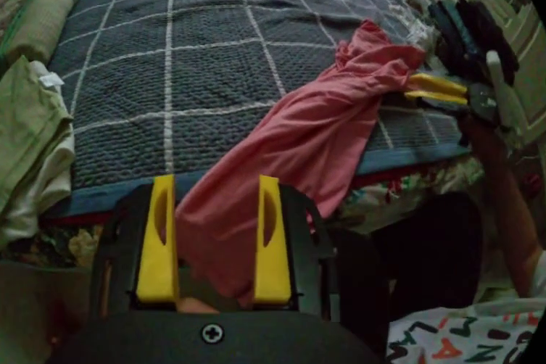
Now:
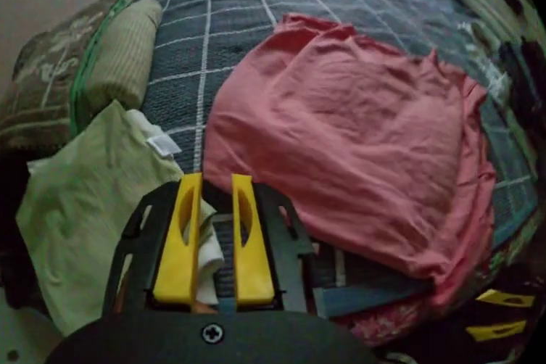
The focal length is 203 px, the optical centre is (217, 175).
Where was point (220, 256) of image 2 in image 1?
[68, 148]
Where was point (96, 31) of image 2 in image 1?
[21, 7]
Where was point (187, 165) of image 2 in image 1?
[69, 97]
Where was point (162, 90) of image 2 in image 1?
[66, 48]
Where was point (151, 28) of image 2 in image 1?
[68, 0]
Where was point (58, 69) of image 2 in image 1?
out of view
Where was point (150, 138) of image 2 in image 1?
[41, 77]
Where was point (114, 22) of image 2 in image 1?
out of view
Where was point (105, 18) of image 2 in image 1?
out of view
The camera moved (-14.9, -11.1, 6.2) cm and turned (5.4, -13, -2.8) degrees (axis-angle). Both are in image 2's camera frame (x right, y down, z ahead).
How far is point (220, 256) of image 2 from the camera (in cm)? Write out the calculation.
In image 1: (68, 148)
Lens distortion: too large to triangulate
Depth by eye ≈ 21.8 cm
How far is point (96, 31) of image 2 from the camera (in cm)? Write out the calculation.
In image 1: (21, 7)
Lens distortion: too large to triangulate
Depth by eye ≈ 35.1 cm
